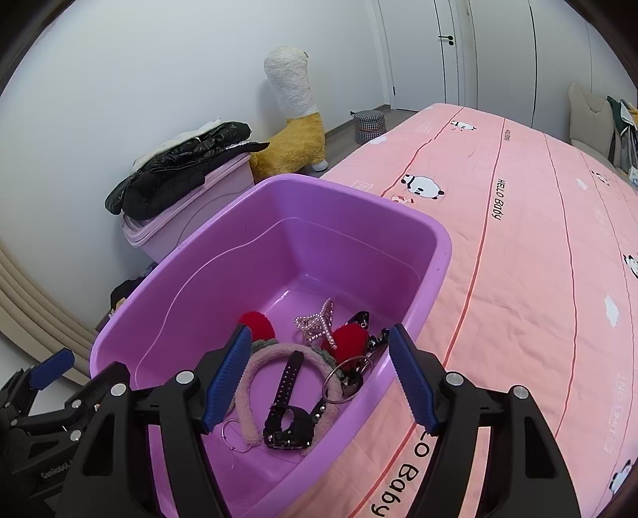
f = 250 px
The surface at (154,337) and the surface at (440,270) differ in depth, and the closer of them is the surface at (440,270).
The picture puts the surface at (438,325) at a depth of 33.8 cm.
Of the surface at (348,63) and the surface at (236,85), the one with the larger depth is the surface at (348,63).
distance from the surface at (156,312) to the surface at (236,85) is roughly 164.1 cm
